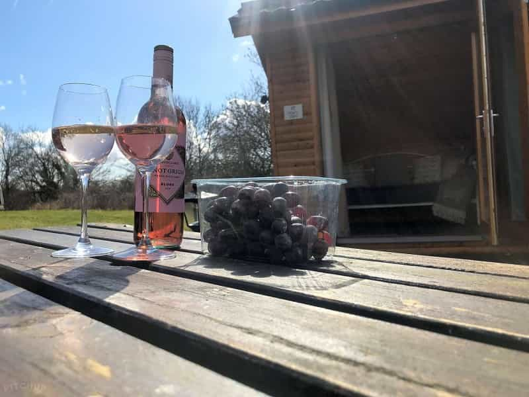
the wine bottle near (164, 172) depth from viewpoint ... 76.7 centimetres
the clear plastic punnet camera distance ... 63.4 centimetres
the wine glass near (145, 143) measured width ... 7.3 centimetres
